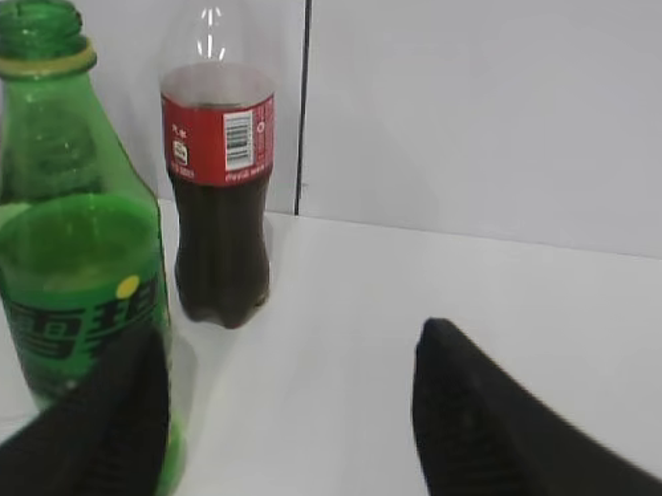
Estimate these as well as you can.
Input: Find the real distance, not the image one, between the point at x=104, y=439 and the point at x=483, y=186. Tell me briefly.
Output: approx 0.459 meters
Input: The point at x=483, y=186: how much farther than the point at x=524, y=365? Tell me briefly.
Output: The gap is 0.110 meters.
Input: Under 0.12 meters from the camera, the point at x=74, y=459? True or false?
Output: true
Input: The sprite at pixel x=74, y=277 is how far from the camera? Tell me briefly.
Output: It's 0.225 meters away.
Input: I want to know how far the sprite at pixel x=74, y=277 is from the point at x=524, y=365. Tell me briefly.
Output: It comes to 0.280 meters.
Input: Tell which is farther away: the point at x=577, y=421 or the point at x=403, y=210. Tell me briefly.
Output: The point at x=403, y=210 sits farther back.
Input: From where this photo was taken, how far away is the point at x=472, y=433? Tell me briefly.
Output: The camera is 0.090 meters from the point at x=472, y=433.
